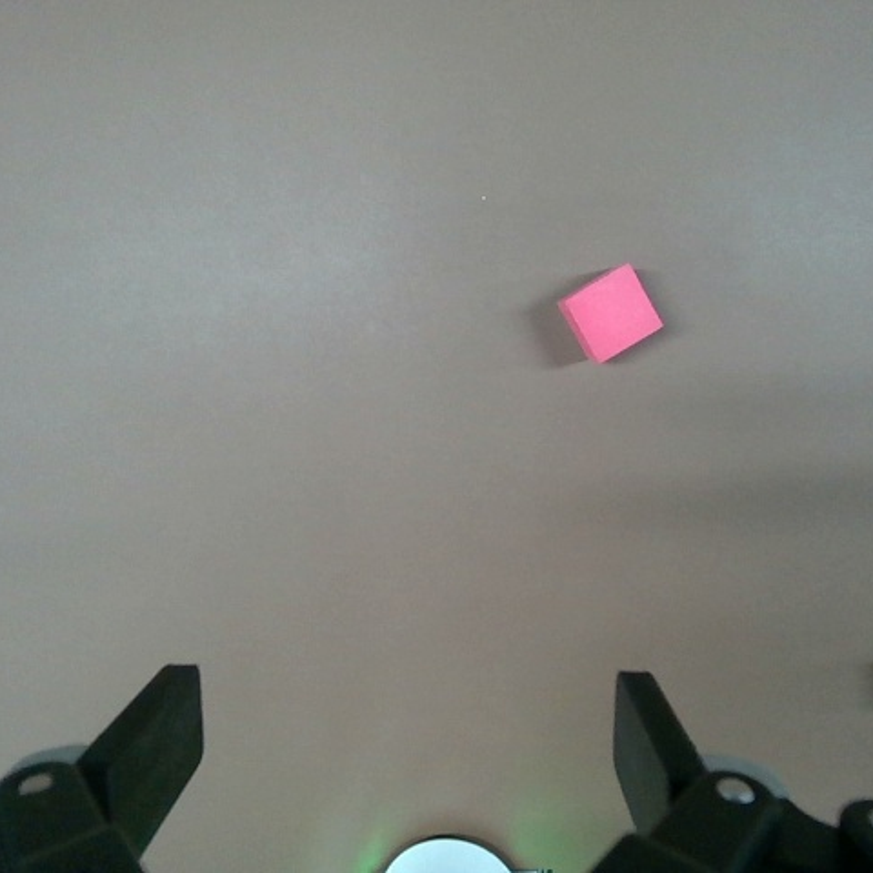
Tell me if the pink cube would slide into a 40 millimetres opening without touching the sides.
Nope
